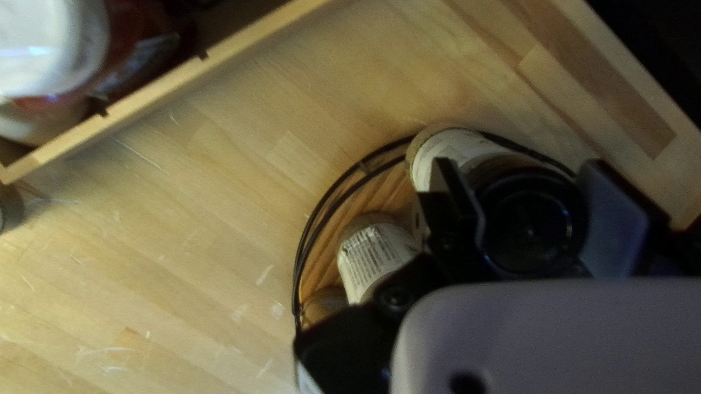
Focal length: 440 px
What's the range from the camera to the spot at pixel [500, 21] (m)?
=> Roughly 0.315m.
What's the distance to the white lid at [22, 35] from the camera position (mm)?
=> The depth is 137mm.
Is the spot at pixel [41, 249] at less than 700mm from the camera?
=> yes
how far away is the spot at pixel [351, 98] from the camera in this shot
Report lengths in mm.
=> About 314mm.
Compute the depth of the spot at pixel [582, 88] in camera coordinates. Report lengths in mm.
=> Around 338mm.
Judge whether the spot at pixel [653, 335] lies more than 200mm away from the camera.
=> no
